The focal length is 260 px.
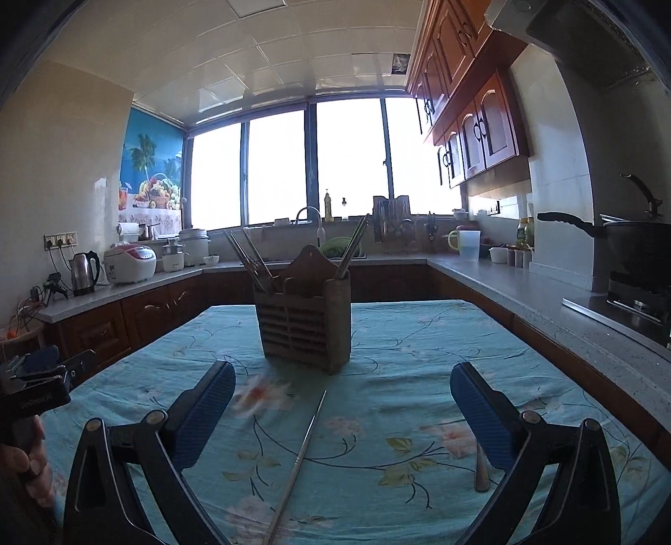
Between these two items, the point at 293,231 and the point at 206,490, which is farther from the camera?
the point at 293,231

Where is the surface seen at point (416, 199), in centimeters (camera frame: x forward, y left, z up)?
(203.1, -63.8, 74.3)

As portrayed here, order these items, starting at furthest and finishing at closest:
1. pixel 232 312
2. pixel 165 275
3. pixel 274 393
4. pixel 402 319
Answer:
pixel 165 275 > pixel 232 312 > pixel 402 319 > pixel 274 393

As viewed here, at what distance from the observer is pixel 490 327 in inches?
19.26

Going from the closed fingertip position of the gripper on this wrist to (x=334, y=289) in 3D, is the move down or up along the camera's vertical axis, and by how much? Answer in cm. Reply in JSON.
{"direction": "up", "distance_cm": 3.3}

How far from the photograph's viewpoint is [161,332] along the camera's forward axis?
1141 mm

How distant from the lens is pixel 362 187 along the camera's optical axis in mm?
2063

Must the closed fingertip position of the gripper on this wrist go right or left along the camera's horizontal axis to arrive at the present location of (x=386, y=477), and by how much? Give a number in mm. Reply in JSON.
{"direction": "right", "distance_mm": 38}

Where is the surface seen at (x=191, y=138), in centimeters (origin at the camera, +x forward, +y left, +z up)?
(205.9, 159.0, 157.7)

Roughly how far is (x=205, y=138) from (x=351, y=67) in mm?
1628

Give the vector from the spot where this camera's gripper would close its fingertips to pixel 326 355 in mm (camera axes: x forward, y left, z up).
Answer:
(238, 22, -63)

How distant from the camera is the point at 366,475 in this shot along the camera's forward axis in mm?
181

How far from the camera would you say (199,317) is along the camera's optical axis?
2.177ft

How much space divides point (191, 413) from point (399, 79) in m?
2.42

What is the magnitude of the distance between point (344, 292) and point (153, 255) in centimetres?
135.9

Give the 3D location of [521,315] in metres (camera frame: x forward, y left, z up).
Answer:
(0.449, -0.382, -0.061)

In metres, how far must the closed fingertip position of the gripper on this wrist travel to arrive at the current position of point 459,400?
0.06

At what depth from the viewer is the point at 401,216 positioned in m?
1.74

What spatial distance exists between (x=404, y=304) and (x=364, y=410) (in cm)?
45.0

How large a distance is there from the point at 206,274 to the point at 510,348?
1.68m

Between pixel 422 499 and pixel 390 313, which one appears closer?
pixel 422 499

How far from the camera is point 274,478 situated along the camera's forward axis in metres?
0.18

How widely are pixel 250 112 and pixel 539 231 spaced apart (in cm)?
253.7

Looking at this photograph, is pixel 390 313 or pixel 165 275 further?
pixel 165 275

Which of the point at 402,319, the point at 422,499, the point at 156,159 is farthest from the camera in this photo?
the point at 156,159

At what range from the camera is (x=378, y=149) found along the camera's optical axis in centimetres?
199.1

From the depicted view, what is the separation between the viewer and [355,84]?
5.712 ft
